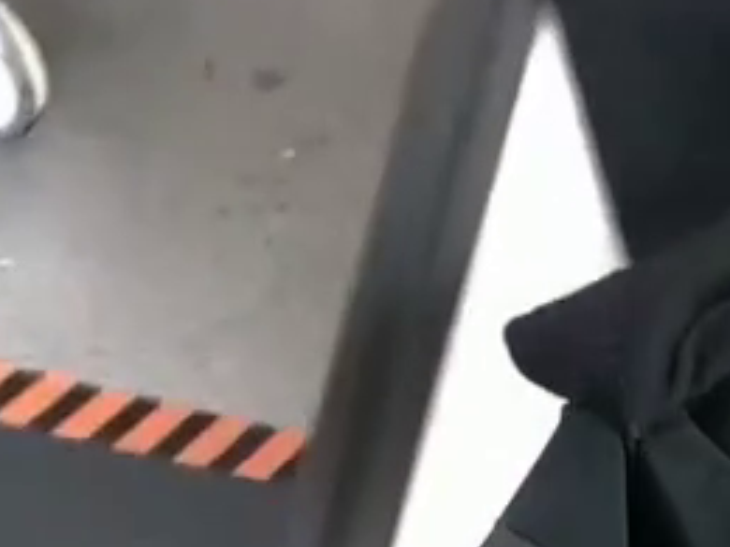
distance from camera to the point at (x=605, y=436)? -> 0.090 m
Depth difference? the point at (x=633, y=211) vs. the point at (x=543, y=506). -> 0.101 m
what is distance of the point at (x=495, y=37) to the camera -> 0.180 m
